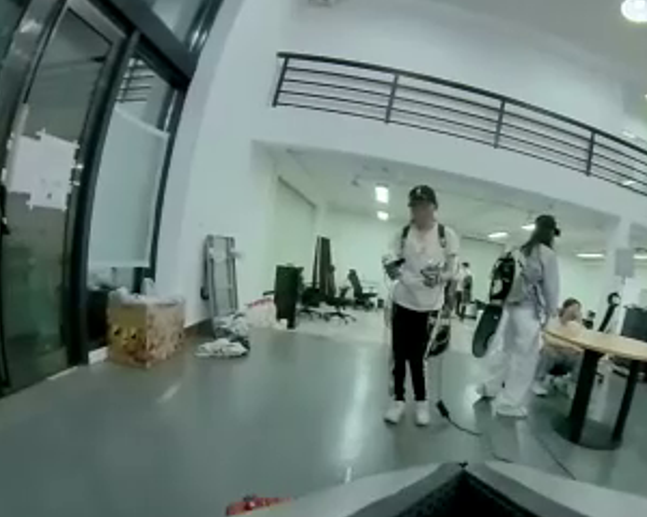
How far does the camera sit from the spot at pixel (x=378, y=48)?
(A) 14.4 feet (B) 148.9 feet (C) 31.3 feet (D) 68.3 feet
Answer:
A
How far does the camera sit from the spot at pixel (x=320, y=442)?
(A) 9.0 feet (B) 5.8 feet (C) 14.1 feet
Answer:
B
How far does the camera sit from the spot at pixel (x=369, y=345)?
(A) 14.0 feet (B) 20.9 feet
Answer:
A
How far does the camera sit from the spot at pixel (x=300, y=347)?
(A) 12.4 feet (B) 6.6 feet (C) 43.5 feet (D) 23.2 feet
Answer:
A
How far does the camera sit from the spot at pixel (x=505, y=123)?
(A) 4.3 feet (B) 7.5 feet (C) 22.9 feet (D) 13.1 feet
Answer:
D
